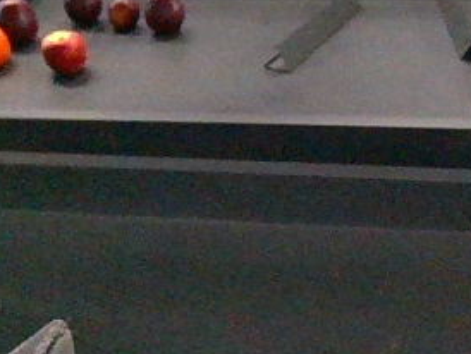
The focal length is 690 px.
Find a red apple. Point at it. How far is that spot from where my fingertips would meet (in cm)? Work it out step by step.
Where the fingertips would meet: at (351, 351), depth ≈ 10.0 cm
Red apple: at (62, 47), depth ≈ 111.5 cm
Forward = object depth − fingertip depth = 111.5 − 10.0 = 101.5 cm
Right of the fingertips ≈ -39.2 cm
Down from the fingertips ≈ -26.8 cm
Distance = √(forward² + right² + down²) = √(101.5² + (-39.2)² + (-26.8)²) = 112.1 cm
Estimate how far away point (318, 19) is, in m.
1.311
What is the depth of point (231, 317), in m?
0.664
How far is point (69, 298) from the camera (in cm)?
69.7
